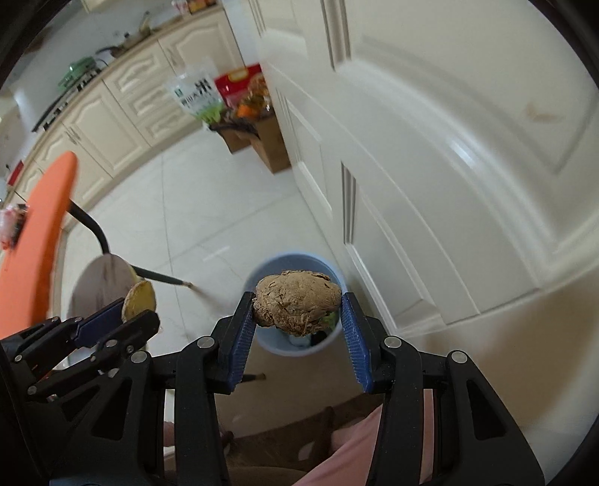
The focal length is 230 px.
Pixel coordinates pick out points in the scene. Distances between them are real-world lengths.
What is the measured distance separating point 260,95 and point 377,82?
32.30 inches

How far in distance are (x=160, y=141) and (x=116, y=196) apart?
0.500 meters

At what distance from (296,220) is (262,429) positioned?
785mm

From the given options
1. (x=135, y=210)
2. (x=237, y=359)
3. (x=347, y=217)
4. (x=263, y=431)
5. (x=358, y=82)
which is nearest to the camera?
(x=237, y=359)

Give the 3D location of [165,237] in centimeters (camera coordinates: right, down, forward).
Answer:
(-62.5, -2.4, 97.7)

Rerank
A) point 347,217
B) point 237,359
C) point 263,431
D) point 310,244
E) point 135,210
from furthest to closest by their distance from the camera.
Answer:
point 135,210 → point 310,244 → point 263,431 → point 347,217 → point 237,359

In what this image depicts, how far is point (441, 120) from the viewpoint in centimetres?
12.1

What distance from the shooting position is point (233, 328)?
8.7 cm

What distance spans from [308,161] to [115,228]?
1255 mm

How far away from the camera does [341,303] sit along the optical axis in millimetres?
116

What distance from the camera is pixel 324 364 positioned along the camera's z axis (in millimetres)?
659

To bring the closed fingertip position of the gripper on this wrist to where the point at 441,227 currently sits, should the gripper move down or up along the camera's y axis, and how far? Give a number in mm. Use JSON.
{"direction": "up", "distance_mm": 49}

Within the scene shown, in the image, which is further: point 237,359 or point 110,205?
point 110,205

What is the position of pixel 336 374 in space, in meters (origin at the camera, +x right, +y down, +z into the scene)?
(0.124, 0.417, 0.638)

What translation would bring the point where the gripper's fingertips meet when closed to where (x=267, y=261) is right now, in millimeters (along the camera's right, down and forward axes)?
(-76, 12, 460)

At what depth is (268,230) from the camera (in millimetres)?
896

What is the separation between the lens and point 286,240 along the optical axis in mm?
866

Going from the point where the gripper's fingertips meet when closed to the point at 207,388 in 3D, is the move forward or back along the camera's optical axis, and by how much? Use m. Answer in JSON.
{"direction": "back", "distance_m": 0.073}

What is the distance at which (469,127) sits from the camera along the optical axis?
0.336 feet

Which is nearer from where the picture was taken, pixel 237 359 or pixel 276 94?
pixel 237 359

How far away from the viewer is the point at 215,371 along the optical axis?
0.219ft

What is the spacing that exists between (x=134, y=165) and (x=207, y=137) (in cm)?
61.1

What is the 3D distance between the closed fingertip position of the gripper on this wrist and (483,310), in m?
0.161

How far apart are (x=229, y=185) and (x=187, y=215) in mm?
250

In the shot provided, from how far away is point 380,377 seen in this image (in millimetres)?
64

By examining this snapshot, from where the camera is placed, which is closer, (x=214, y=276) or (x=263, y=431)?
(x=263, y=431)

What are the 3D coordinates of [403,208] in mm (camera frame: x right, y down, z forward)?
(113, -36, 227)
